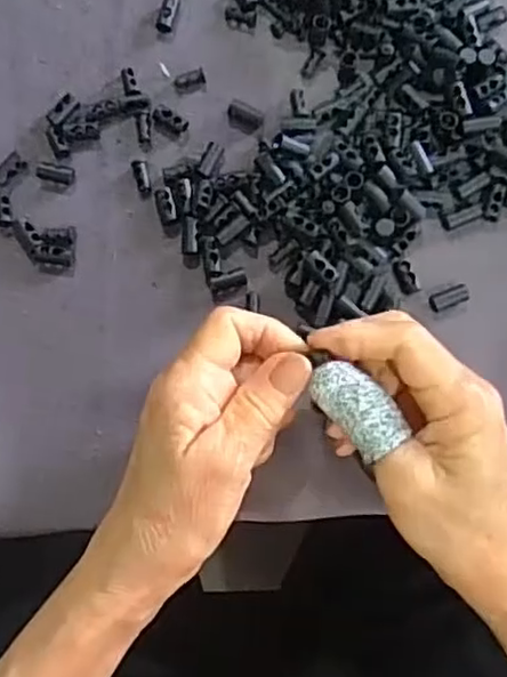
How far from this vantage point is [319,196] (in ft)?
1.134

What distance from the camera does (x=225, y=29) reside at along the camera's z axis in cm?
36.9

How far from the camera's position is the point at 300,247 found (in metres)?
0.345

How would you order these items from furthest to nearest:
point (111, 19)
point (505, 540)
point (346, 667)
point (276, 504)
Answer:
1. point (346, 667)
2. point (111, 19)
3. point (276, 504)
4. point (505, 540)

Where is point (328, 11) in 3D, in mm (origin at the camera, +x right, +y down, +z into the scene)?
(39, -170, 356)

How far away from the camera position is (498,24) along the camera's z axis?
14.51 inches

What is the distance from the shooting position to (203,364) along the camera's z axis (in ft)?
0.927

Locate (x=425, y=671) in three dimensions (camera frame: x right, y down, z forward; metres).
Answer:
(0.109, 0.212, 0.459)

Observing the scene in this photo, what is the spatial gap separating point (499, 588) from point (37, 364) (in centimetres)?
22.7

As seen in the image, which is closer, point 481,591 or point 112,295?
point 481,591

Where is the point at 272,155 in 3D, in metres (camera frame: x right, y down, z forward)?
(0.010, -0.093, 0.351)

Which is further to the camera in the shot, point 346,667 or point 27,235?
point 346,667

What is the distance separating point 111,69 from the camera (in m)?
0.365

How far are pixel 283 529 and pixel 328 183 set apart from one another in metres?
0.253

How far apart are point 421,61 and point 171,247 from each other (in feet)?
0.524

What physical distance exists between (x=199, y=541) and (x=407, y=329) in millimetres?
116

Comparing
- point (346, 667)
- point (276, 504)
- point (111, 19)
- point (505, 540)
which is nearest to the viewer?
point (505, 540)

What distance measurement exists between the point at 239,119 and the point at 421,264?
0.120 meters

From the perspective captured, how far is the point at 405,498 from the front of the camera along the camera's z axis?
0.901 ft

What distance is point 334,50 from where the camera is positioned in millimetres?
367

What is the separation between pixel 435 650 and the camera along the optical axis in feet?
1.509

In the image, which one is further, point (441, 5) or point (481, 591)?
point (441, 5)

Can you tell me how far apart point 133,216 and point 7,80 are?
4.10 inches
